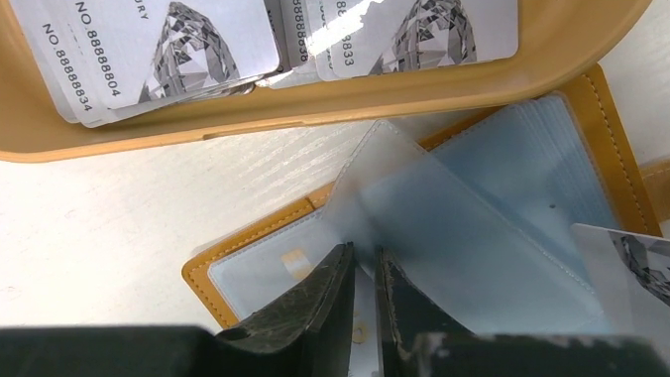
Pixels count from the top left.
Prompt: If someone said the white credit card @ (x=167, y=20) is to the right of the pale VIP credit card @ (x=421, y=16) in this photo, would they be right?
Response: No

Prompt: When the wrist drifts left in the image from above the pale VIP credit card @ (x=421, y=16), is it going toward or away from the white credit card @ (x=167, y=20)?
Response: Toward

